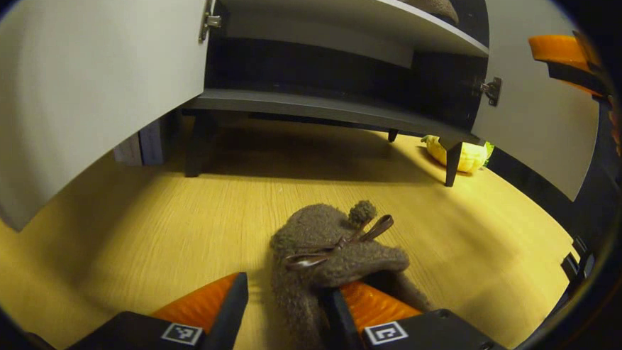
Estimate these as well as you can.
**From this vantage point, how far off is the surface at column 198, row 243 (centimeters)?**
It's about 19.4 cm away.

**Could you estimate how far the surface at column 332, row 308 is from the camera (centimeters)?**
10.4 cm.

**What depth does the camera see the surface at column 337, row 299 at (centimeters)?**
I'd say 10.7 cm.

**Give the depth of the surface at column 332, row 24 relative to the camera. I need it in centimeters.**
I'd say 39.9 cm.

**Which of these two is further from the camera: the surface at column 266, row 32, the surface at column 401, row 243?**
the surface at column 266, row 32

